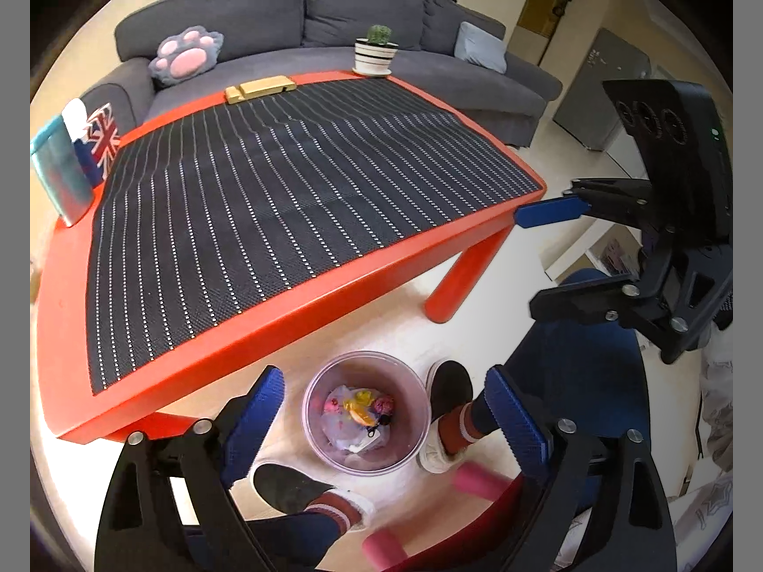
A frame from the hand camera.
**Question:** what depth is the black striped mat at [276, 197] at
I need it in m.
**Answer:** 0.226 m

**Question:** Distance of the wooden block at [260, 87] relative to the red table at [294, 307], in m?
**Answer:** 0.441 m

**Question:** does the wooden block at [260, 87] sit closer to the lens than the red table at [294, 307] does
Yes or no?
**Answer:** no

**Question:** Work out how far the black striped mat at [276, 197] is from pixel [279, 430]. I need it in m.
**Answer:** 0.516 m

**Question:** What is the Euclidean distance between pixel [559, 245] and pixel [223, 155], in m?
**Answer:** 1.273 m

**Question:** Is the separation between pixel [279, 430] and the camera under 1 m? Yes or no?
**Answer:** yes

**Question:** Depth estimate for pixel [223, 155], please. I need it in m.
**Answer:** 0.241 m

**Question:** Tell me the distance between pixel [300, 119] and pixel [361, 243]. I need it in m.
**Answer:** 0.249 m

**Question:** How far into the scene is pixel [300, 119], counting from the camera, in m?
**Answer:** 0.307 m

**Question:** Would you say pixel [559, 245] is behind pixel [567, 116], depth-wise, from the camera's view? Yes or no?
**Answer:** no

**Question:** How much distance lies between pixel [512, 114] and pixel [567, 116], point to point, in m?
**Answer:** 2.143 m

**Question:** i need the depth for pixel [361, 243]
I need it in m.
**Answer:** 0.214 m

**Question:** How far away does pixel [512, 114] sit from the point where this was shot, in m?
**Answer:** 1.154 m

